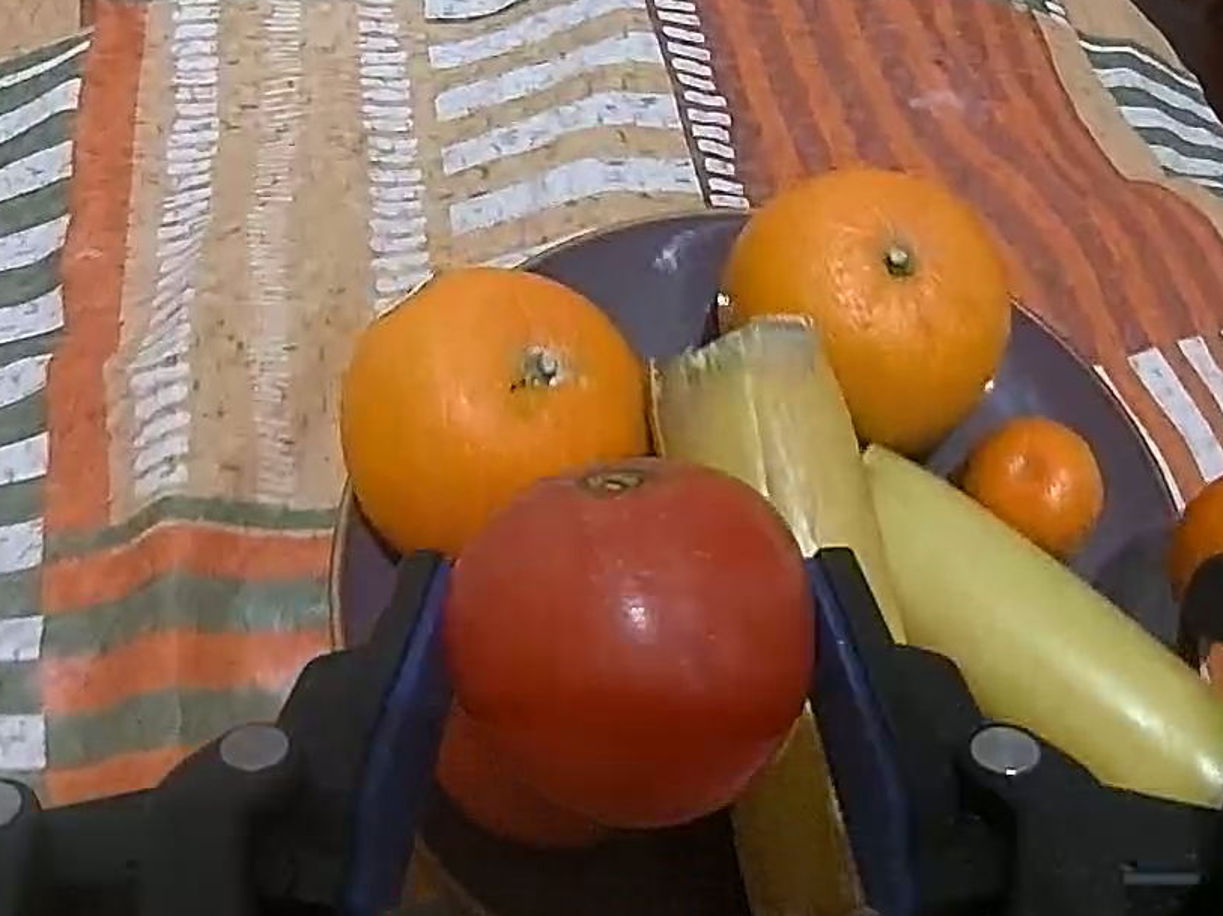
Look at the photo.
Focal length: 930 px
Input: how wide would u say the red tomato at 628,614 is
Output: roughly 4.2 cm
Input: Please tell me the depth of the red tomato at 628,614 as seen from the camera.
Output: roughly 9.2 cm
